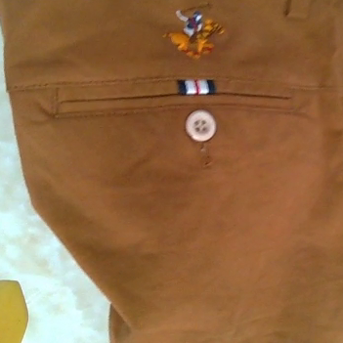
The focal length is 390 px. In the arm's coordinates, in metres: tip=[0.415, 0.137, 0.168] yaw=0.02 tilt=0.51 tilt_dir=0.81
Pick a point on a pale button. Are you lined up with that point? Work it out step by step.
Pale button: at (200, 125)
Going straight down, the gripper lands at: (144, 218)
Offset right in the image ≈ 0.029 m
Offset up in the image ≈ 0.043 m
Image right, in the arm's axes = (cos(yaw), sin(yaw)) = (cos(0.02), sin(0.02)) = (1.000, 0.020)
Image up, in the arm's axes = (-sin(yaw), cos(yaw)) = (-0.020, 1.000)
Move = offset right * image right + offset up * image up = 0.029 * (1.000, 0.020) + 0.043 * (-0.020, 1.000) = (0.028, 0.044) m
New position = tip + move = (0.415, 0.137) + (0.028, 0.044) = (0.443, 0.181) m
Length of the move = sqrt(0.028^2 + 0.044^2) = 0.052 m
Lined up (within 0.02 m)? 0.052 >= 0.02, so no
